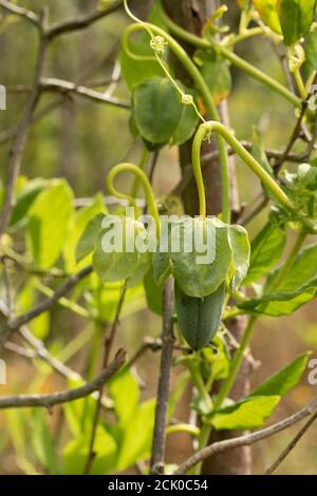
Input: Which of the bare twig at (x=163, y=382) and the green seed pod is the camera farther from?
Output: bare twig
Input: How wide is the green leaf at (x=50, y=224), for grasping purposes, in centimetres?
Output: 2.2
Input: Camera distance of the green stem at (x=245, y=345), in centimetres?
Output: 55.1
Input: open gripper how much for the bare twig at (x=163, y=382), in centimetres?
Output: 0.4
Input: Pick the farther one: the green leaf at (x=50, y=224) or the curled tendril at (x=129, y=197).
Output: green leaf
